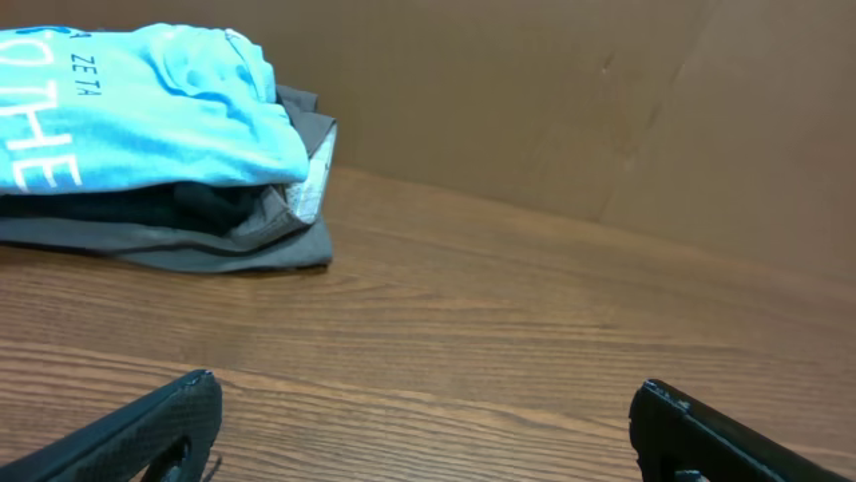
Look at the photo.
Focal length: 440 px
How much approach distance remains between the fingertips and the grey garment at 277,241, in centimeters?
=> 25.4 centimeters from the fingertips.
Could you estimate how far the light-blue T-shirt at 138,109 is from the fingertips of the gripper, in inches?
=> Roughly 12.9 inches.
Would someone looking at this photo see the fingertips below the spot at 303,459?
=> No.
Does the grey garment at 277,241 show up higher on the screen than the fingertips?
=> Yes.
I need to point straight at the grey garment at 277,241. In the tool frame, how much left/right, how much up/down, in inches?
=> Shift 5.0 inches left and 3.4 inches down.
